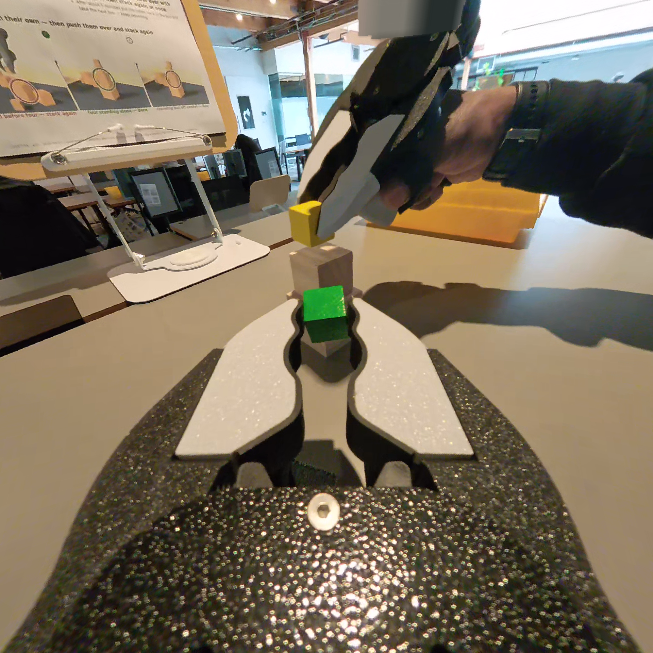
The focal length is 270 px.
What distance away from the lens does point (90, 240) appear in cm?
260.1

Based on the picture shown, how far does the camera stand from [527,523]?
52 mm

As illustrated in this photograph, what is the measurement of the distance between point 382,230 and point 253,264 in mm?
252

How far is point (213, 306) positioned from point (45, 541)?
24.0 cm

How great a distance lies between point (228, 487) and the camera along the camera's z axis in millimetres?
63

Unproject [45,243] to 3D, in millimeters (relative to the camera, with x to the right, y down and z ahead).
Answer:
(-2036, -605, 1986)

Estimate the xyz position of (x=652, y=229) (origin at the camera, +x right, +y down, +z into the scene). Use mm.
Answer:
(272, -81, 229)

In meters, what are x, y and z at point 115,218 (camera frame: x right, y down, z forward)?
(-2.800, -1.431, 3.630)

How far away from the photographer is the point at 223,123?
44.8 cm

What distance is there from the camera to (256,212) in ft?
6.48

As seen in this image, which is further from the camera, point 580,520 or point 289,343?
point 580,520

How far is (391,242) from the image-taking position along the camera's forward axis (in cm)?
47.2

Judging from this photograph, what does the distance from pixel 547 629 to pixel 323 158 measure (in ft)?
0.81

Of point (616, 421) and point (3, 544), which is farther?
point (616, 421)

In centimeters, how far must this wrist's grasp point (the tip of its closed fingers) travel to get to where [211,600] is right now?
11.6

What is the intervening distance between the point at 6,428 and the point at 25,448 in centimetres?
3.6

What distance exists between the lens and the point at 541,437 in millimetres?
182

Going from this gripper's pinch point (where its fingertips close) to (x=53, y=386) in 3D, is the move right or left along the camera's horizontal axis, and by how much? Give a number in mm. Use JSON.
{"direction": "left", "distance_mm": 249}

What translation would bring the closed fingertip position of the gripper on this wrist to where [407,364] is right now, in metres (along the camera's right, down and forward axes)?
(0.027, 0.022, -0.054)

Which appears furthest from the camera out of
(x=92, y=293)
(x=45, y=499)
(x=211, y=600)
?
(x=92, y=293)

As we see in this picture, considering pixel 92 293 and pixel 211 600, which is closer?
pixel 211 600

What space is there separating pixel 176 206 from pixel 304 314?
2473 millimetres

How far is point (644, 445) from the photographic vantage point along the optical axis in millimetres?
174

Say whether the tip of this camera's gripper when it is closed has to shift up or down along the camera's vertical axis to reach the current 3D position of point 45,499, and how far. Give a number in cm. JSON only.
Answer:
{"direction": "down", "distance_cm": 11.8}

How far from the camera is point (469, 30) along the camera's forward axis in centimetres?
17.9

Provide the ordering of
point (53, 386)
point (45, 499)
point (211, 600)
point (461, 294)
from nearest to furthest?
point (211, 600)
point (45, 499)
point (53, 386)
point (461, 294)

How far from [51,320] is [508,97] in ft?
1.74
